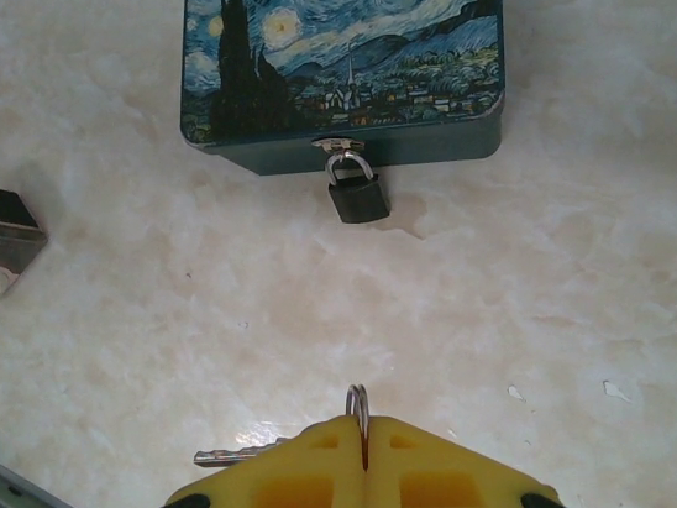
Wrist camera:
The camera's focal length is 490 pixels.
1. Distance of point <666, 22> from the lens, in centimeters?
Approx. 26.7 cm
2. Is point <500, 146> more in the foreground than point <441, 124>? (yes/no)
No
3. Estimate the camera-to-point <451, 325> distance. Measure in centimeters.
Approx. 29.0 cm
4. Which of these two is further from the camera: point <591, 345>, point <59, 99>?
Point <59, 99>
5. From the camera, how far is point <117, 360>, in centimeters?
Approx. 36.6 cm
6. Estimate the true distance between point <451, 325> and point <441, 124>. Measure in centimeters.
Approx. 12.3 cm
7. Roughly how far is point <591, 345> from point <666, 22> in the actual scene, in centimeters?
Approx. 18.8 cm
